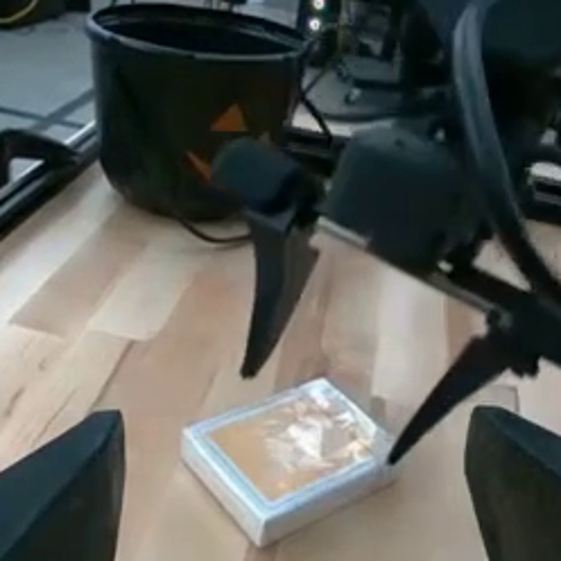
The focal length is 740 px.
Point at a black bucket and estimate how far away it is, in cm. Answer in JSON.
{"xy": [182, 100], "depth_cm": 51.0}
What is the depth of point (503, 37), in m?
0.235
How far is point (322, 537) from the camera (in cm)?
33.0
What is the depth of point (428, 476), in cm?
37.1
